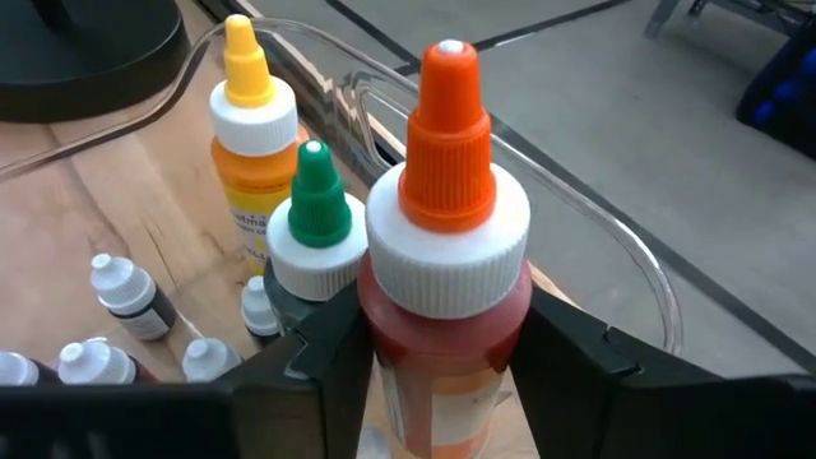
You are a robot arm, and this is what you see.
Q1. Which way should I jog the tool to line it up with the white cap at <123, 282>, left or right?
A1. Left.

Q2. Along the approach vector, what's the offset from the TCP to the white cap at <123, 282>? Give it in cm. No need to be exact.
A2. 4 centimetres.

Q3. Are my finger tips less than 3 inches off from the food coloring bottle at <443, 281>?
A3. Yep.

